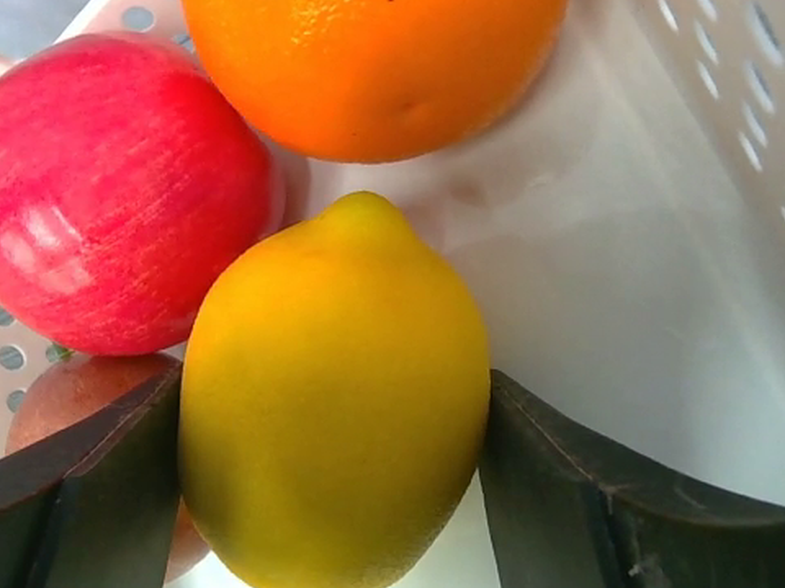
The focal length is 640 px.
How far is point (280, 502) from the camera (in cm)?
10.7
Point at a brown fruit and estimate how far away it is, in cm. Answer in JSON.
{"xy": [82, 384], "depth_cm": 16.1}
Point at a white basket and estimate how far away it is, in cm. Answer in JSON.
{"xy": [656, 234], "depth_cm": 13.0}
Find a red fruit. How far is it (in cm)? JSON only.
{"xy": [105, 183], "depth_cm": 13.4}
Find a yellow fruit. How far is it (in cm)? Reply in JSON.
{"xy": [337, 384], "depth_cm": 10.5}
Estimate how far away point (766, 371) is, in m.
0.118
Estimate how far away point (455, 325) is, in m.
0.115
